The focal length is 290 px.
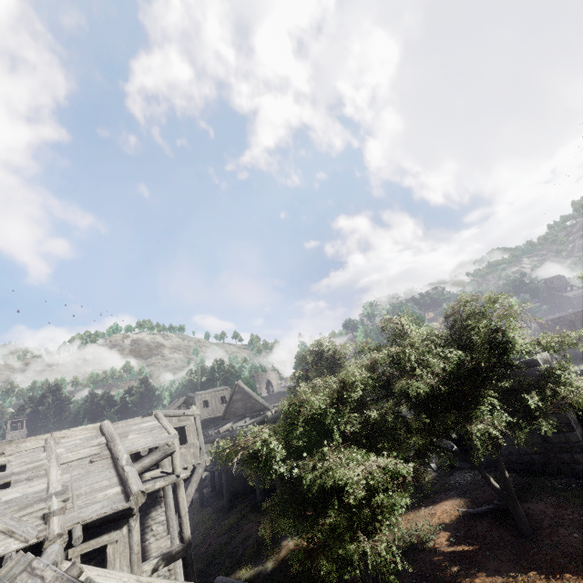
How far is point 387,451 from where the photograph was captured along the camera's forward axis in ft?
28.7

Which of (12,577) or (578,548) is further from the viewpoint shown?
(578,548)

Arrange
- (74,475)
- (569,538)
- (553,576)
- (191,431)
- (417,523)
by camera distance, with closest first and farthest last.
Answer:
(553,576) → (569,538) → (74,475) → (417,523) → (191,431)

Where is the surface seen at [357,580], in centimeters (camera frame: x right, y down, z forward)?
(259, 1134, 1143)

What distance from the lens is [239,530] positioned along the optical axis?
18031mm

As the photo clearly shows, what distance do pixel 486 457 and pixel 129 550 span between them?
1660cm

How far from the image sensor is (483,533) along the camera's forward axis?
35.6ft

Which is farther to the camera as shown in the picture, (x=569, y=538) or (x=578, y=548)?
(x=569, y=538)

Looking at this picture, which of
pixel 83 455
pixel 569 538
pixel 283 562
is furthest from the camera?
pixel 283 562

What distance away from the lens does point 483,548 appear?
1025 centimetres

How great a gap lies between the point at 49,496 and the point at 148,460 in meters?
3.76

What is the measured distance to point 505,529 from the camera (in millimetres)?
10500

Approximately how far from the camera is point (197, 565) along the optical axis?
16.0 m

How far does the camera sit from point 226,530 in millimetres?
18734

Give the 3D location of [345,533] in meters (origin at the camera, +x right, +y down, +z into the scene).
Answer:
(1.28, 5.72, 6.89)

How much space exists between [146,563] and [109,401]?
81.3 meters

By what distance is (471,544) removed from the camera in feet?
34.9

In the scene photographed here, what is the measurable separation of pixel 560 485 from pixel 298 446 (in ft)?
37.5

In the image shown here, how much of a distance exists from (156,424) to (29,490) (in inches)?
213

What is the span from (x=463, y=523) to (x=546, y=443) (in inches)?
225

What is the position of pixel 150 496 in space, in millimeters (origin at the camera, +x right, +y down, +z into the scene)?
(-6944, 10135, 14383)

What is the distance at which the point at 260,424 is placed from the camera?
24188 millimetres

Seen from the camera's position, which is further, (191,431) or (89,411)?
(89,411)
